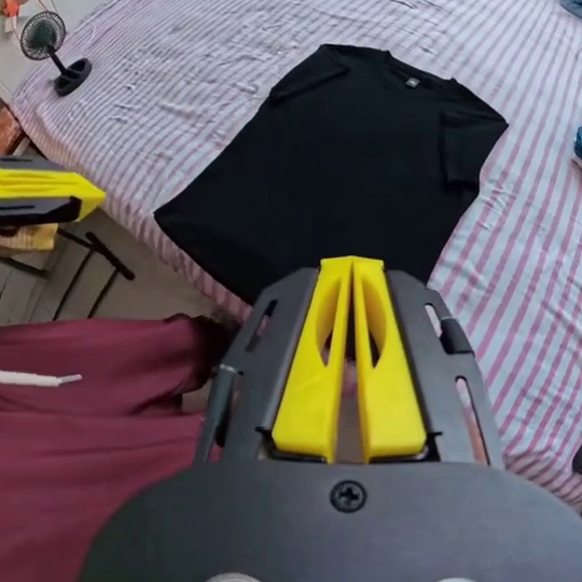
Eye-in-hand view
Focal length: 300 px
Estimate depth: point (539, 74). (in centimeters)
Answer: 67.0
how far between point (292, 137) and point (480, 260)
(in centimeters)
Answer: 59.4
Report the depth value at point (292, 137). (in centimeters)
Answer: 77.1
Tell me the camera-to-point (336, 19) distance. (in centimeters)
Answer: 88.0
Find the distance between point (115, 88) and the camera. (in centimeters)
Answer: 99.9
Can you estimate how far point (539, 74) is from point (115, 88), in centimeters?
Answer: 169.8
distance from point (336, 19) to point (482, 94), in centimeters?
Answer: 65.3
